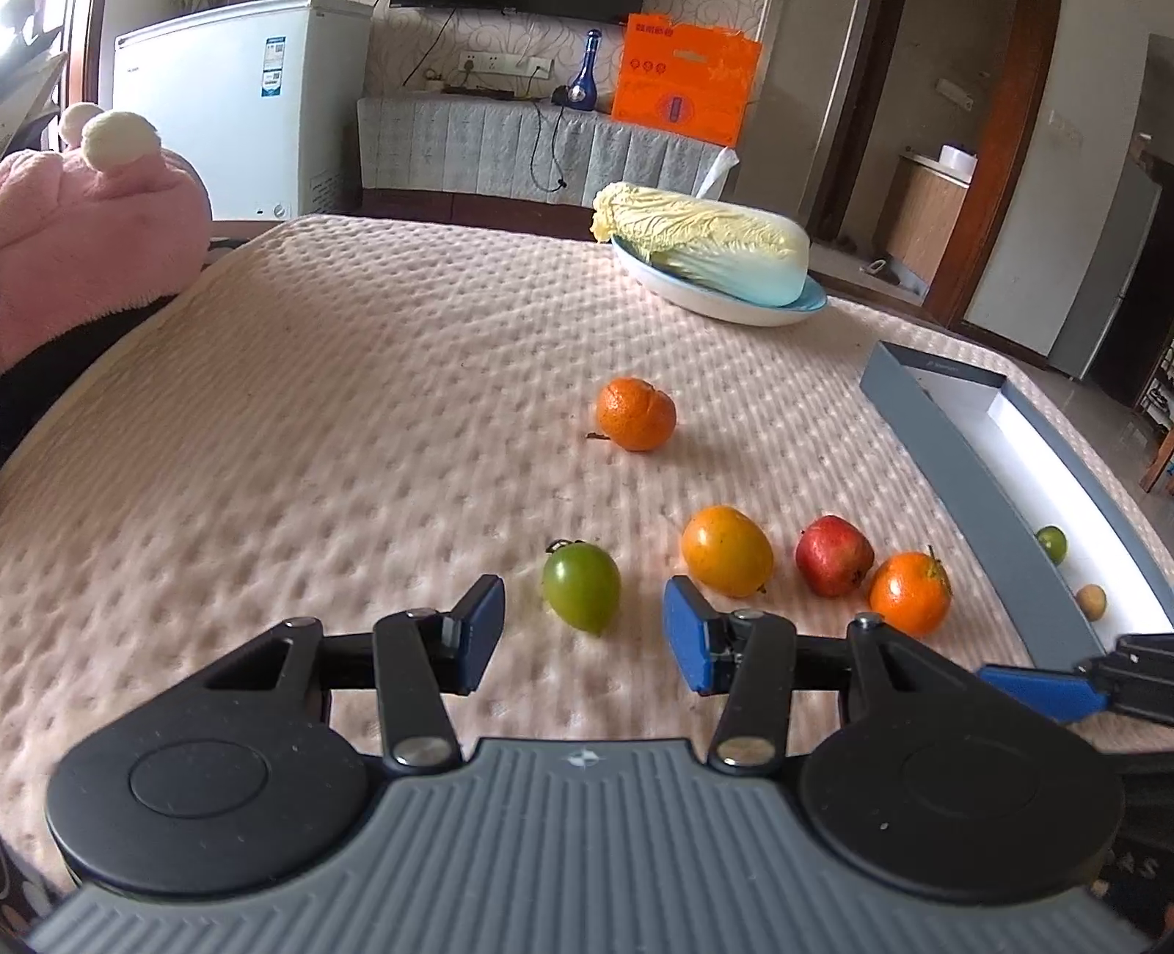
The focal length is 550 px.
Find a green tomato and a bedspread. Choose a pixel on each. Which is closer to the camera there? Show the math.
Green tomato: pixel (581, 585), depth: about 18.4 cm
Bedspread: pixel (367, 412), depth: about 26.4 cm
Comparison: 18.4 < 26.4
Closer: green tomato
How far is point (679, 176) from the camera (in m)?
1.57
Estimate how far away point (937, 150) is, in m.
2.69
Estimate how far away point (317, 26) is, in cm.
108.5
